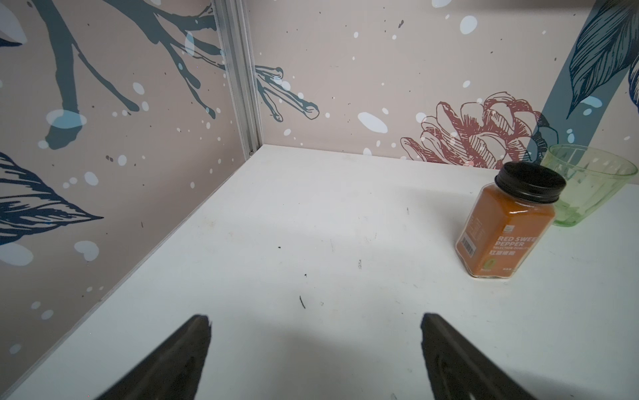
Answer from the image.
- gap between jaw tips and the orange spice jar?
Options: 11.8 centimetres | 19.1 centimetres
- 19.1 centimetres
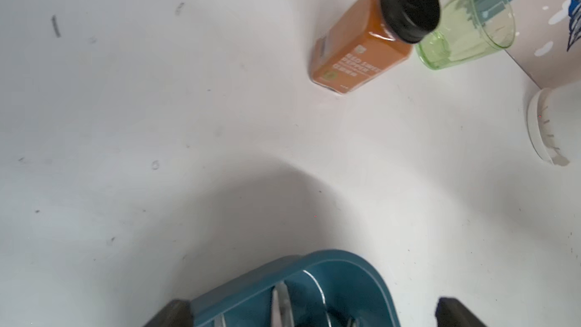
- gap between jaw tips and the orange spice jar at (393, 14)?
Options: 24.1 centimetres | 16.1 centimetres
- 16.1 centimetres
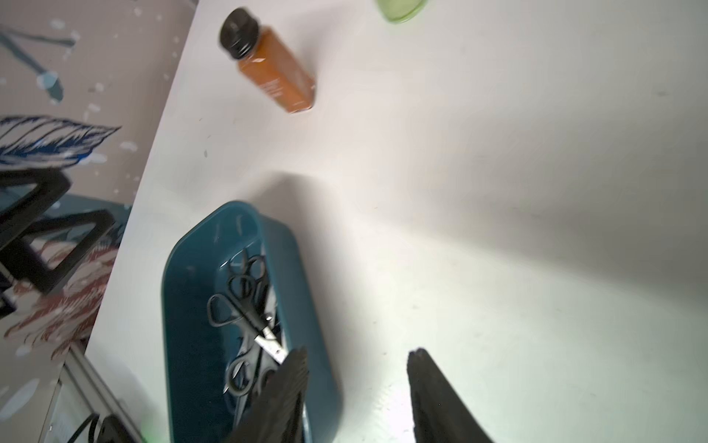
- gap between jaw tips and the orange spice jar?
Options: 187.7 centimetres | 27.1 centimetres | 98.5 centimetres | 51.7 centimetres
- 27.1 centimetres
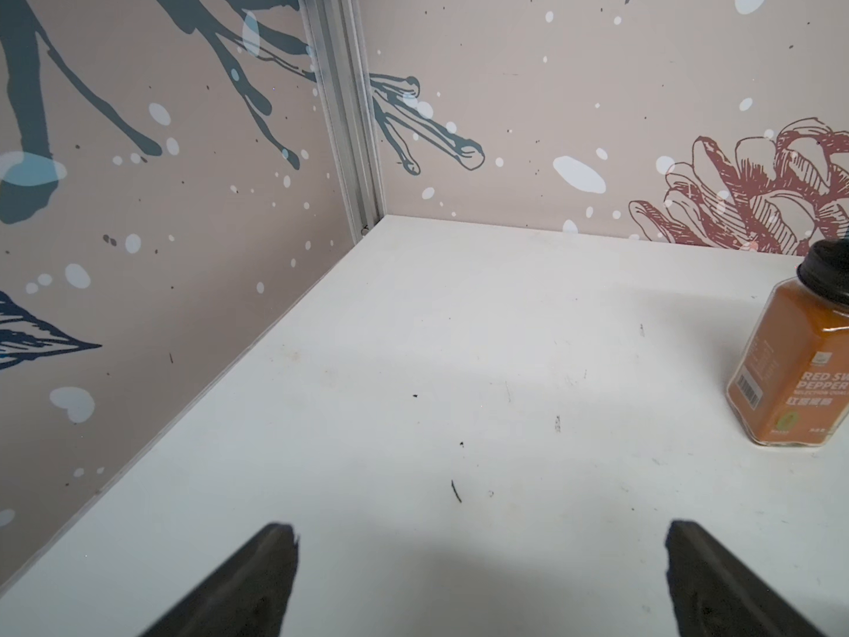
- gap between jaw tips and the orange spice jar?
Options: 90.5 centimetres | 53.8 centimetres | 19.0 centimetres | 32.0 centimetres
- 19.0 centimetres
